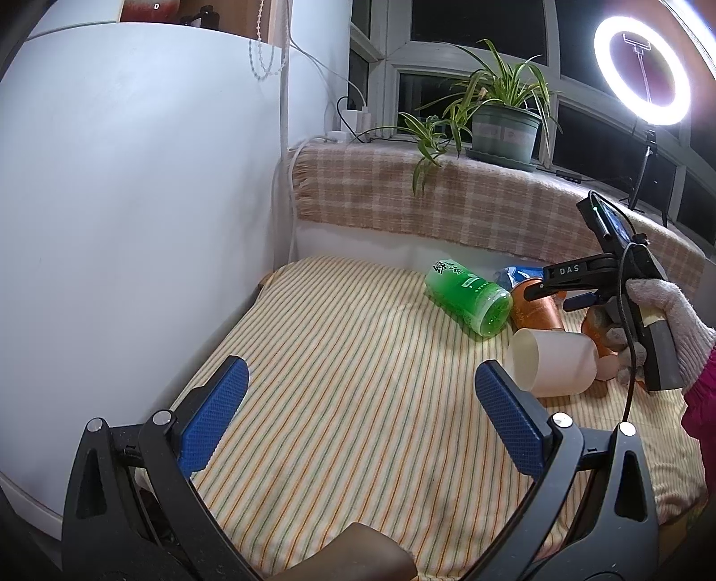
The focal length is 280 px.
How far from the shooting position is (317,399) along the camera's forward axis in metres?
0.251

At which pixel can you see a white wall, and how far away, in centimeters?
(134,201), 20.5 centimeters

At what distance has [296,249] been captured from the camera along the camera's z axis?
1.749ft

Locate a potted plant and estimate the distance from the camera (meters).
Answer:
[504,130], 0.393 meters

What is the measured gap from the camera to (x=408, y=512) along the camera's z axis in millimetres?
155

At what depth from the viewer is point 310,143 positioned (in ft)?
1.538

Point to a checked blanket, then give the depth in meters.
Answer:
(448, 197), 0.400 meters

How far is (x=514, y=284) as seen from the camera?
0.345 m

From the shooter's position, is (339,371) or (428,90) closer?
(339,371)

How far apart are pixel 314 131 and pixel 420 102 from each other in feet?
2.419

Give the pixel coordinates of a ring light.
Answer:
(642, 69)

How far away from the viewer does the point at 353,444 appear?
0.211 meters

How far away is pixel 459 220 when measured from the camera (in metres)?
0.412

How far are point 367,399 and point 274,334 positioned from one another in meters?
0.144

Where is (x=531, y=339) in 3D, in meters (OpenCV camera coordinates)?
(0.173, 0.056, 0.231)

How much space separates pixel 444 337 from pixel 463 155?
0.346 metres

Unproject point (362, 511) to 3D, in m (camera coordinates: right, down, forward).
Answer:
(0.003, 0.174, 0.156)

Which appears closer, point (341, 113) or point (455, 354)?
point (455, 354)

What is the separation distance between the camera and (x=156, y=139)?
0.205 meters

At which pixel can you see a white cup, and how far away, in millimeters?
[553, 363], 205 millimeters

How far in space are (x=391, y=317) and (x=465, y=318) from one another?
97 mm

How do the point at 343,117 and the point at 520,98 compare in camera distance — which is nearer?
the point at 520,98
